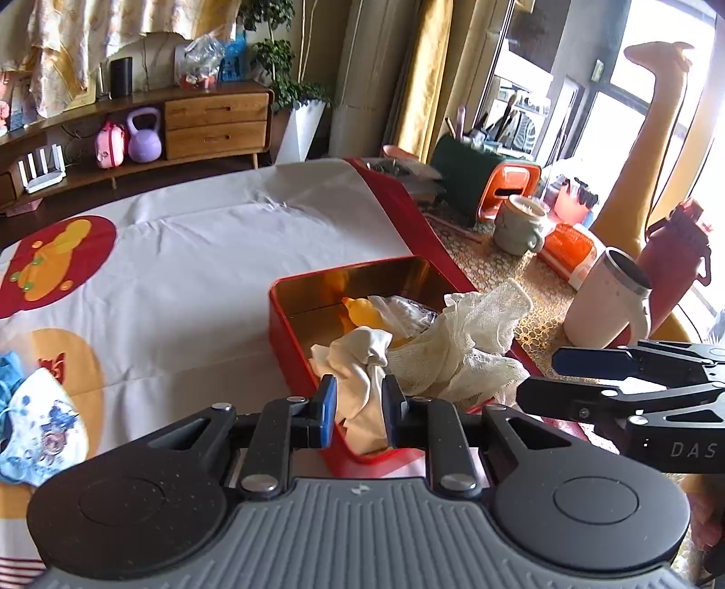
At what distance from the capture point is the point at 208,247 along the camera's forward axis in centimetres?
42.0

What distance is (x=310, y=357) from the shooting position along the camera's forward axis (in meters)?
0.325

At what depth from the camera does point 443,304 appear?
366mm

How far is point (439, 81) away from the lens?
1392 mm

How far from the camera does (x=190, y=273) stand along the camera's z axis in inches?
14.97

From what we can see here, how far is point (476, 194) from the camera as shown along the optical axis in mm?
534

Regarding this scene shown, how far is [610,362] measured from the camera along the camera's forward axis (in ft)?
0.553

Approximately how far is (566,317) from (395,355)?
312mm

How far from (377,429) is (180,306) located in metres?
0.249

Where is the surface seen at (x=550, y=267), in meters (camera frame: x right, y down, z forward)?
(0.353, -0.063, 0.556)

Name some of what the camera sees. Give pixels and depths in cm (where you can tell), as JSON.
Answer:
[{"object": "patterned mask", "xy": [41, 431]}, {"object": "white sock", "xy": [363, 363], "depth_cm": 26.1}, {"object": "cream gauze cloth", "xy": [462, 335], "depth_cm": 27.4}, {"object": "red tin", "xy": [290, 335], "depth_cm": 26.1}, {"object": "table", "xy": [190, 254], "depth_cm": 40.5}, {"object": "yellow duck", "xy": [363, 313], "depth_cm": 33.7}]

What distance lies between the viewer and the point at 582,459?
57 millimetres

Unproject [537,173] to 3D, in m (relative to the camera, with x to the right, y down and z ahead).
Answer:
(0.358, -0.257, 0.582)

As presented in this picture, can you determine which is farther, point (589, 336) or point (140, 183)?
point (140, 183)

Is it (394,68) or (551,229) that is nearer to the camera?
(551,229)

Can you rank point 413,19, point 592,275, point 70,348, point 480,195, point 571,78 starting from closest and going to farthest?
1. point 70,348
2. point 592,275
3. point 480,195
4. point 413,19
5. point 571,78

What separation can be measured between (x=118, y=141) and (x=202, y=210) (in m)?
1.239

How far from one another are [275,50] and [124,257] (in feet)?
4.997
